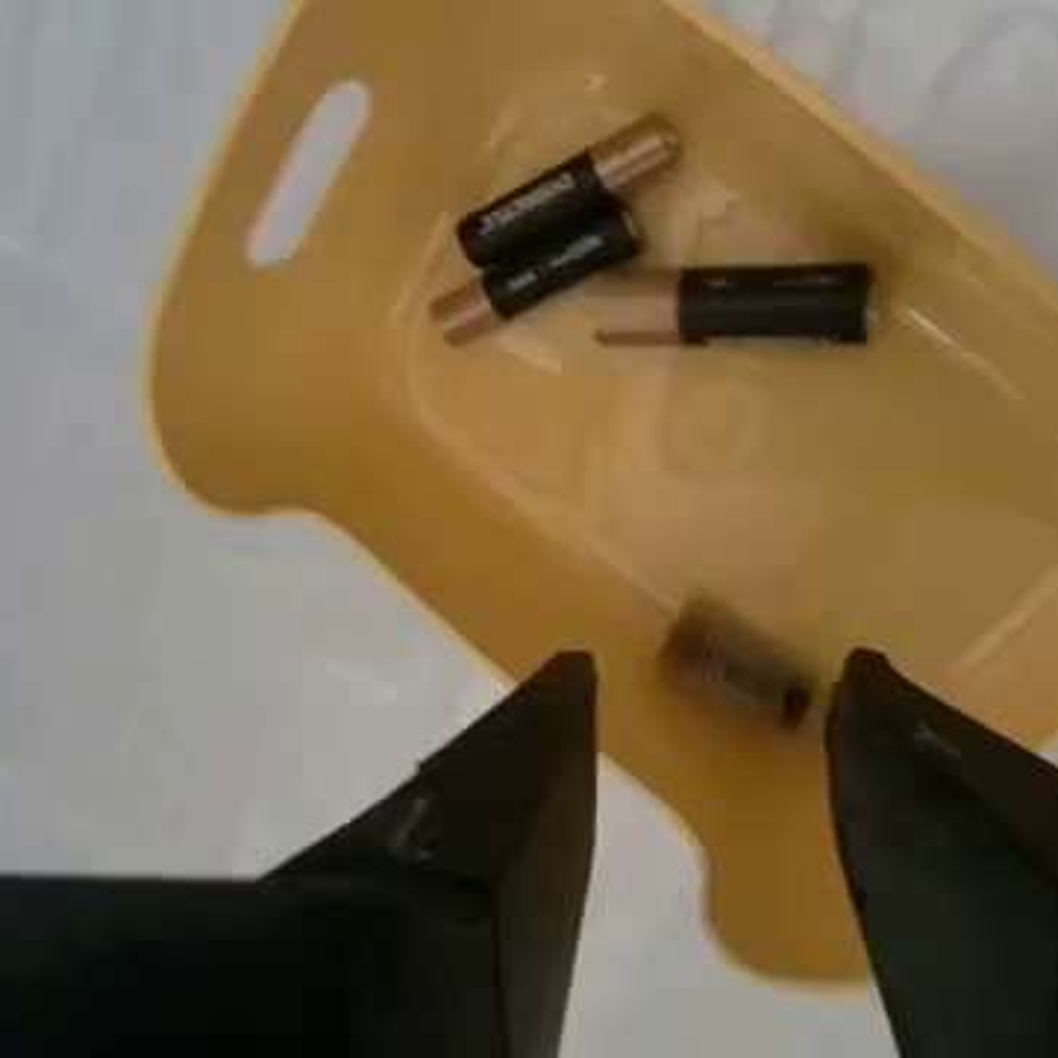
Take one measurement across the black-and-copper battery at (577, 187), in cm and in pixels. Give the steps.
Physical size: about 4.3 cm
Opposite edges: (463, 251), (673, 134)
Size in the image = sqrt((673 - 463)^2 + (251 - 134)^2) = 240 px
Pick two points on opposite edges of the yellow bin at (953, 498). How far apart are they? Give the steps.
Physical size: about 17.0 cm
Opposite edges: (258, 74), (1038, 744)
Size in the image = sqrt((1038 - 258)^2 + (744 - 74)^2) = 1028 px
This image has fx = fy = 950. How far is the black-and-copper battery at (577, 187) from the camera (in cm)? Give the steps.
Distance from the camera = focal length * physical size / size in the image = 950 * 4.3 / 240 = 17.0 cm
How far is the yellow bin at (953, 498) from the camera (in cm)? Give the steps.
Distance from the camera = focal length * physical size / size in the image = 950 * 17.0 / 1028 = 15.7 cm
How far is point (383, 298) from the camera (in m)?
0.181
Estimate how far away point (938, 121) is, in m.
0.158
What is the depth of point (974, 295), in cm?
15.9
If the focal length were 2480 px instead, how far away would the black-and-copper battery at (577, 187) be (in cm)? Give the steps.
Distance from the camera = focal length * physical size / size in the image = 2480 * 4.3 / 240 = 44.4 cm
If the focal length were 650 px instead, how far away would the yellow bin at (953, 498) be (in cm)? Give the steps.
Distance from the camera = focal length * physical size / size in the image = 650 * 17.0 / 1028 = 10.7 cm
